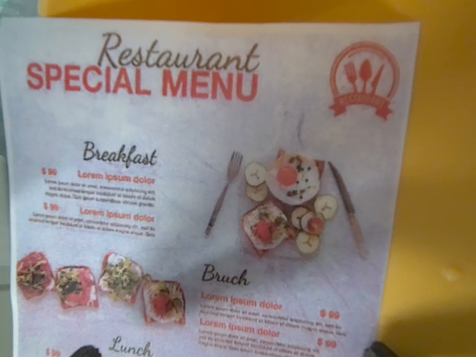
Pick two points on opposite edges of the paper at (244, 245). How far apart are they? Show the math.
Real size ≈ 14.7 cm
Edges: (11, 242), (388, 247)
Size in pixels = √((388 - 11)² + (247 - 242)²) = 377 px
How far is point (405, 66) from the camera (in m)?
0.09
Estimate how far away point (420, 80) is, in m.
0.08
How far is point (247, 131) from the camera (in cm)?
9.9
